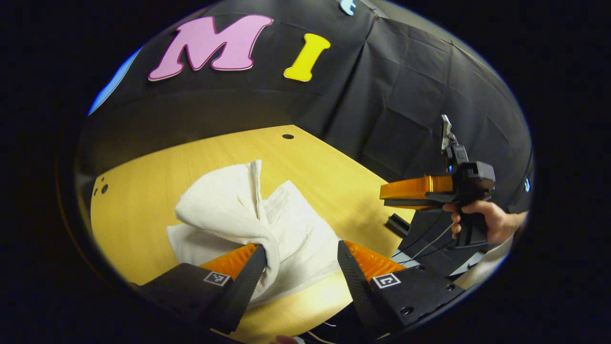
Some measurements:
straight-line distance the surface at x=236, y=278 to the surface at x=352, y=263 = 8.4 cm
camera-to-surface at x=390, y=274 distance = 6.2 cm
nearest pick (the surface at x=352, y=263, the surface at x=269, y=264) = the surface at x=352, y=263
